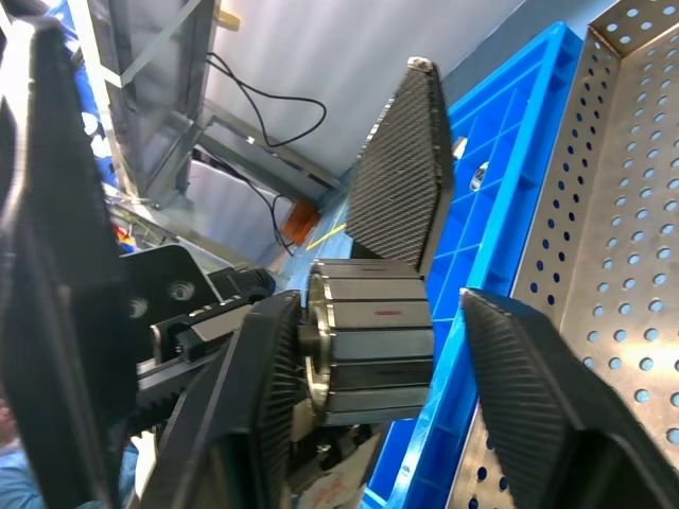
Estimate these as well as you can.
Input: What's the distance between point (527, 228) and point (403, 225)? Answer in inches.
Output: approx 7.5 inches
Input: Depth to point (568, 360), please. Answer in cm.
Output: Approximately 7.1 centimetres.
